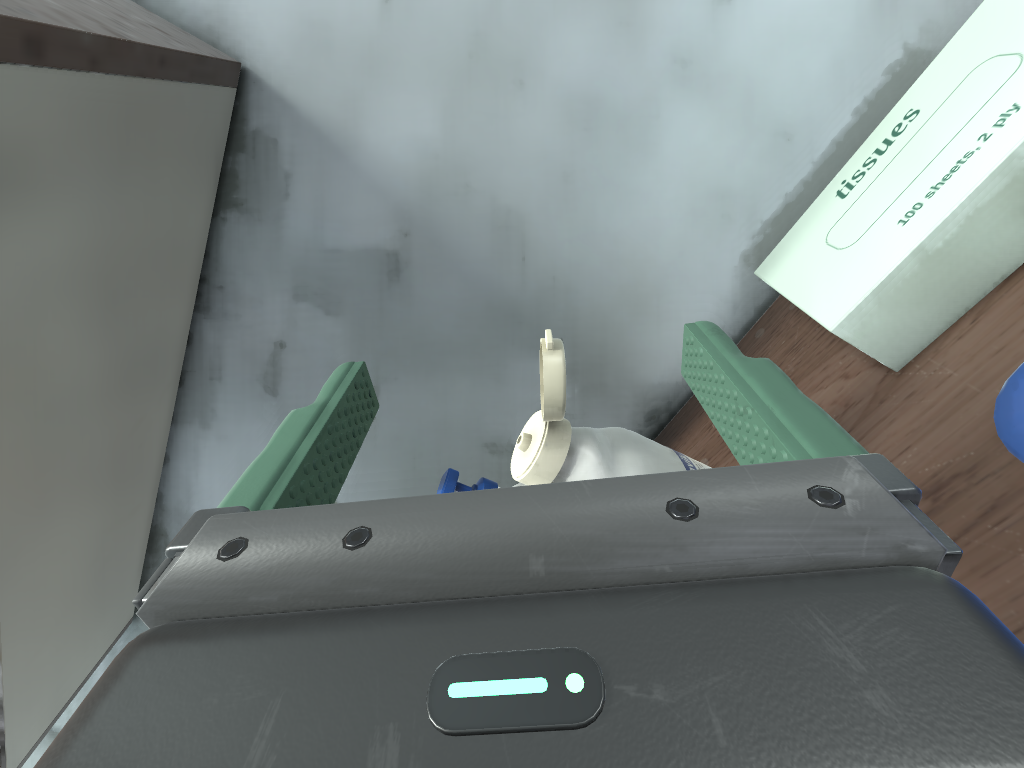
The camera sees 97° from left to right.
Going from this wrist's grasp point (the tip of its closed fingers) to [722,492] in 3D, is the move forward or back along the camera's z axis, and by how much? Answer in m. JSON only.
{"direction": "back", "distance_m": 0.093}

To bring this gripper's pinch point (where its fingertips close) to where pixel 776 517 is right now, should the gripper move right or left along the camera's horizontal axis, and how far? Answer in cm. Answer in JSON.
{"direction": "right", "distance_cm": 3.4}

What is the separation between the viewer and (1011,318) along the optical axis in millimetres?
248

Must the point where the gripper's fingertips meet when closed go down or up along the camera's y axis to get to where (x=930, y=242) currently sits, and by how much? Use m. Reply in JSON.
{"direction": "up", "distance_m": 0.071}

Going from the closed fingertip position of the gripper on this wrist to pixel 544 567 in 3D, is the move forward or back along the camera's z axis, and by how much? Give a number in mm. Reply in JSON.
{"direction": "back", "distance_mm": 101}

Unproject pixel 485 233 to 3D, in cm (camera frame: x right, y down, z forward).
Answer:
(-2.4, -13.5, 41.0)

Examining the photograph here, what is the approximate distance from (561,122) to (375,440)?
0.37 meters

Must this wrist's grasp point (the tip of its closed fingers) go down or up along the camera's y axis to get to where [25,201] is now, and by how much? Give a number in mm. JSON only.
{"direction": "up", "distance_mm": 85}

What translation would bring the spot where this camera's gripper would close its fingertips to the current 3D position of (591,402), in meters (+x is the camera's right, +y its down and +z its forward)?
(0.082, 0.026, 0.335)

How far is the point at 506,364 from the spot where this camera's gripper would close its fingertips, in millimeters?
313

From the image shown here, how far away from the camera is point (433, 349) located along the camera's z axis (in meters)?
0.47

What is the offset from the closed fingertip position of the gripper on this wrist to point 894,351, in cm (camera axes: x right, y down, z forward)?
(23.3, -1.4, 12.0)

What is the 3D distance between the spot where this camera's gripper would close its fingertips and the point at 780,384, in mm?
80

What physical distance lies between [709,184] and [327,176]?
0.32 meters

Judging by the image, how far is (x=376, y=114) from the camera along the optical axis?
1.194ft

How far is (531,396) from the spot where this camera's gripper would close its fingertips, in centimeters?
33.3

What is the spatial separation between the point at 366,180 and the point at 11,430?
0.30 m

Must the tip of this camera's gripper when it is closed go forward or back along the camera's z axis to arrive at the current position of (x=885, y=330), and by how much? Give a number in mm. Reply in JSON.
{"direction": "forward", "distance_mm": 112}

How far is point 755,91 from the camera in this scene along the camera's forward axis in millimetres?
354

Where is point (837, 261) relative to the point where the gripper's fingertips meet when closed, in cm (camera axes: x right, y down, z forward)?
(20.6, -7.3, 13.1)
